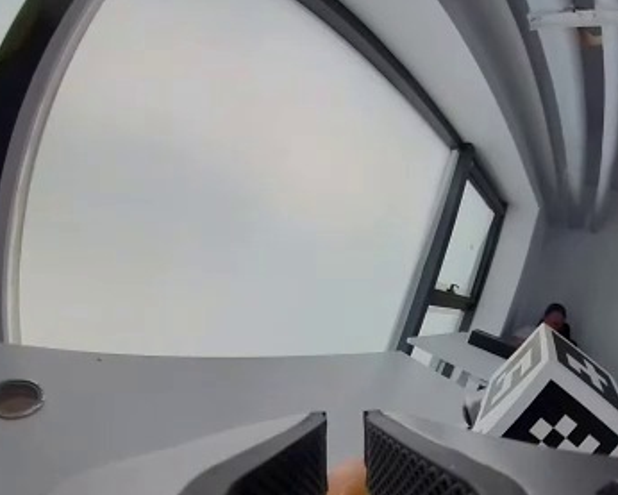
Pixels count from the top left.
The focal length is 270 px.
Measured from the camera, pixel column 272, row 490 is 65 millimetres away.
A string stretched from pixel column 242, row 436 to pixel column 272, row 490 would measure 21 millimetres.
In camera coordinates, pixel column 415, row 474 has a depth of 61 millimetres.
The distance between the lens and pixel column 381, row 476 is 76 millimetres.
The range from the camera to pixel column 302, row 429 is 84 millimetres.
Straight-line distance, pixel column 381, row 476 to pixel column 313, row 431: 31 millimetres.
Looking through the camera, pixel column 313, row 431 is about 86 millimetres away.
